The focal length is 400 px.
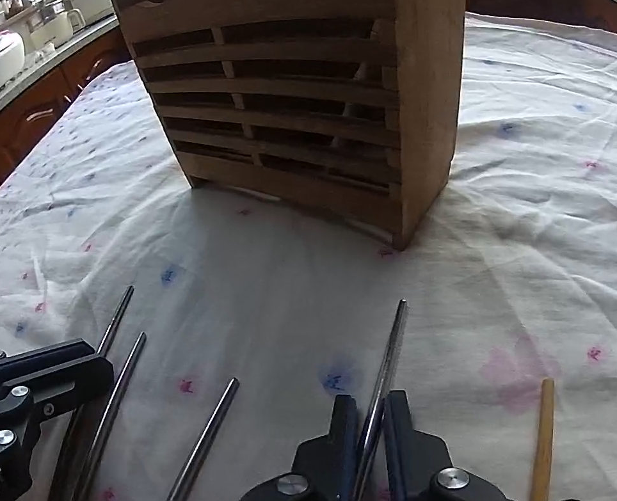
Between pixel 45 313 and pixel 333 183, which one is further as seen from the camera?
pixel 45 313

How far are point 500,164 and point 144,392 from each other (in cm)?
20.1

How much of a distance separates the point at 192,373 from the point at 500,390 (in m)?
0.112

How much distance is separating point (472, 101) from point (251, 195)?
0.158m

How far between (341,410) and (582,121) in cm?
24.0

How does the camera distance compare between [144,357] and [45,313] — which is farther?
[45,313]

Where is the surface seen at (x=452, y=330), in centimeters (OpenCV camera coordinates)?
(5.1, 2.8, 13.1)

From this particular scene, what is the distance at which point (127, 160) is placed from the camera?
277mm

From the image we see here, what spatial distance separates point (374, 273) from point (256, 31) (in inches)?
4.09

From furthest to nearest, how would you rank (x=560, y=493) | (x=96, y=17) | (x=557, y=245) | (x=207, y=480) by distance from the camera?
(x=96, y=17) → (x=557, y=245) → (x=207, y=480) → (x=560, y=493)

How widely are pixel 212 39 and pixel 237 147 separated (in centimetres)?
5.4

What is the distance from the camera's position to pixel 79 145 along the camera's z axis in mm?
342

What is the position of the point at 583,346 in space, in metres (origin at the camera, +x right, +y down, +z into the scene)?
(0.097, 0.032, 0.112)

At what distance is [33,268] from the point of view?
0.722ft

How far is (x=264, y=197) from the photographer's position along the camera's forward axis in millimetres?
201

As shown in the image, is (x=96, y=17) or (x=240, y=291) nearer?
(x=240, y=291)

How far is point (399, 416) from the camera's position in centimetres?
9.4

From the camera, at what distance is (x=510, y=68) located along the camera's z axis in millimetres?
270

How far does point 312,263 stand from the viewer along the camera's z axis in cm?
16.5

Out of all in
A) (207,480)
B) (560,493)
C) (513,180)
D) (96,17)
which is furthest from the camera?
(96,17)

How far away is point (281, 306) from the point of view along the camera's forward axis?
15.4cm

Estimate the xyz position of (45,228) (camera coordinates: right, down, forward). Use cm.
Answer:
(-20.1, -2.4, 25.1)

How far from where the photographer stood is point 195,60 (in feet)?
0.491
